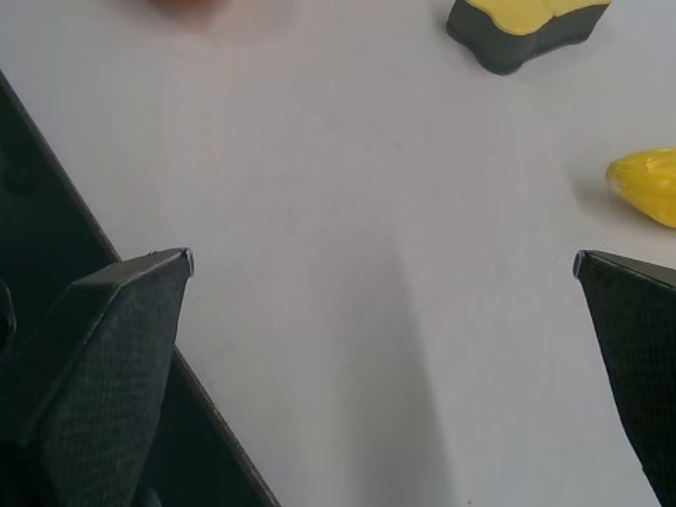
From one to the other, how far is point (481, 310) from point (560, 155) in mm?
83

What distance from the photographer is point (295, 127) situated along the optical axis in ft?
0.661

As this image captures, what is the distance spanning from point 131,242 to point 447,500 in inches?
4.54

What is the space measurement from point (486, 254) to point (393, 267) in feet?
0.110

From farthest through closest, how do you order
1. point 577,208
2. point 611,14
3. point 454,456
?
point 611,14 → point 577,208 → point 454,456

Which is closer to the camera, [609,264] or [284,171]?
[609,264]

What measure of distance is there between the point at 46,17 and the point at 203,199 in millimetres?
106

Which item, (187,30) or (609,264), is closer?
(609,264)

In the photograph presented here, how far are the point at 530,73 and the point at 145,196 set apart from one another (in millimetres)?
172

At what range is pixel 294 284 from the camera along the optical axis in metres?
0.169

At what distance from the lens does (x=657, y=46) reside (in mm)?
267

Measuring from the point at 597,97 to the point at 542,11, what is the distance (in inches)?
1.81

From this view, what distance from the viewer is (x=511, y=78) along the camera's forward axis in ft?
0.776

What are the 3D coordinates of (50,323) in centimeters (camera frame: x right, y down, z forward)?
(-3.5, 0.9, 6.8)

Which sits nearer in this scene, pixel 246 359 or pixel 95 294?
pixel 95 294

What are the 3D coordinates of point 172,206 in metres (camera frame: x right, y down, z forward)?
(-0.053, -0.015, 0.177)

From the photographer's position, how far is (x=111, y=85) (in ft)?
0.648

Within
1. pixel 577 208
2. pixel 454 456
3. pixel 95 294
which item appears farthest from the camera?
pixel 577 208

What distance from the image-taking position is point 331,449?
0.481 ft

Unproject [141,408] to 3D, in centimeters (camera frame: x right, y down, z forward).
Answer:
(-2.8, 2.2, 7.9)

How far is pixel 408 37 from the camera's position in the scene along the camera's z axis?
23.9cm

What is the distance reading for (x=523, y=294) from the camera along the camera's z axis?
7.08 inches

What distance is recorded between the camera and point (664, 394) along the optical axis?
0.076 metres
